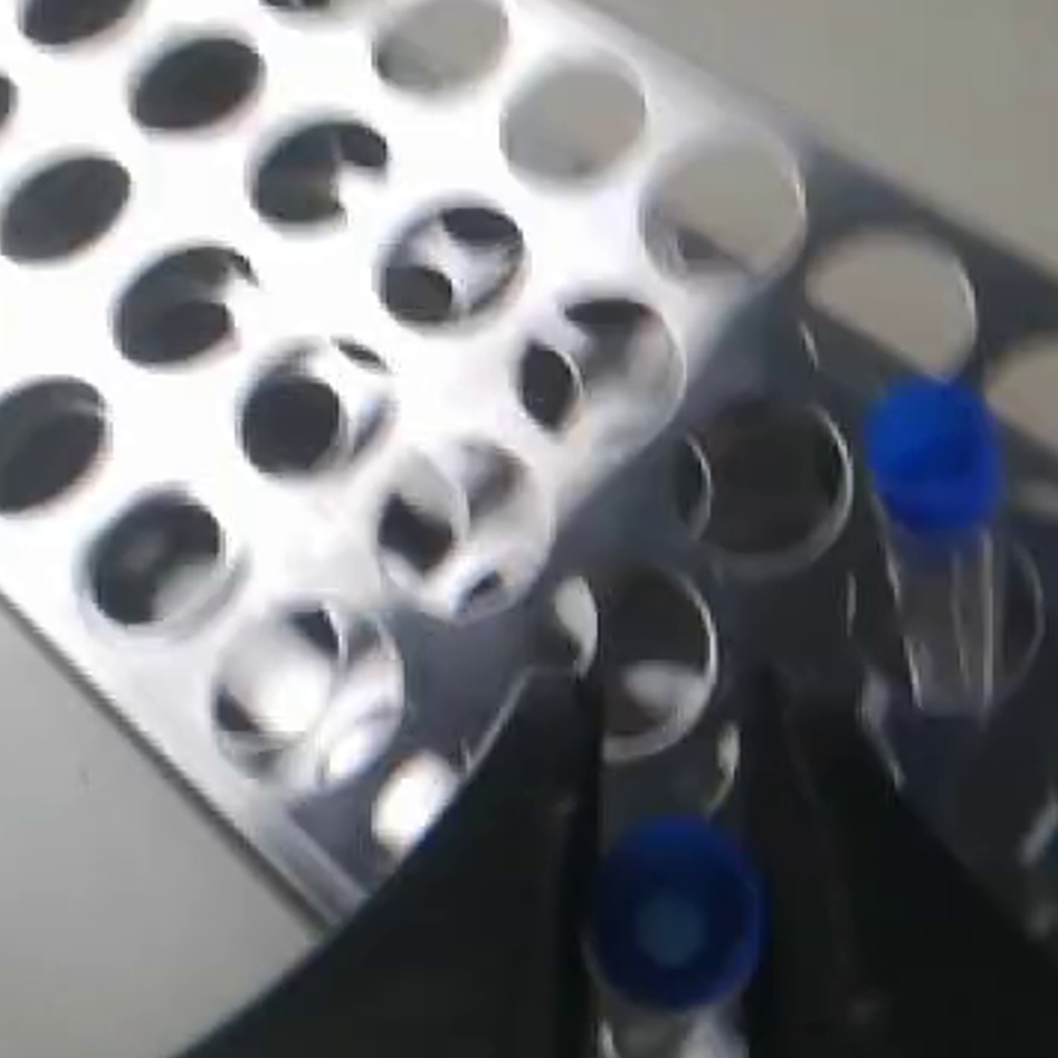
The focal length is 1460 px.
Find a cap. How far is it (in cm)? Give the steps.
Position in the image: (676, 922)
Edge pixels: (592, 913), (762, 913)
Size in pixels = 762 - 592 = 170 px
True size ≈ 1.1 cm
Depth = focal length * true size / size in pixels = 1460 * 1.1 / 170 = 9.4 cm
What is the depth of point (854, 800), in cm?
9.4
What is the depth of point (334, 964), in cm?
7.5
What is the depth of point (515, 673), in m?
0.168
